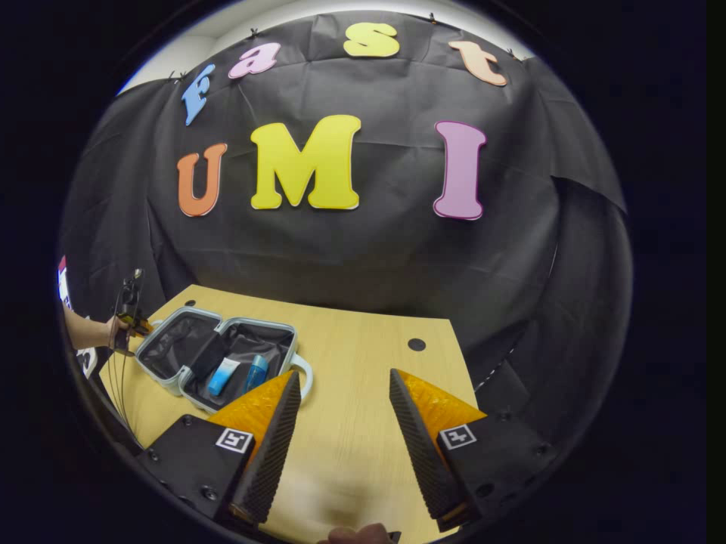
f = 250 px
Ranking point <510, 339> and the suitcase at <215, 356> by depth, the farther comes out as point <510, 339>.
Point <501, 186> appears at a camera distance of 26.9 in.
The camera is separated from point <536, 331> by 33.2 in.
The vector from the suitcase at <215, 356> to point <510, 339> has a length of 43.7 in.
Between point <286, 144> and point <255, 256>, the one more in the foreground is point <286, 144>.
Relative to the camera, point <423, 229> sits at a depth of 30.2 in.
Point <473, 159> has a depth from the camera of 25.7 in.
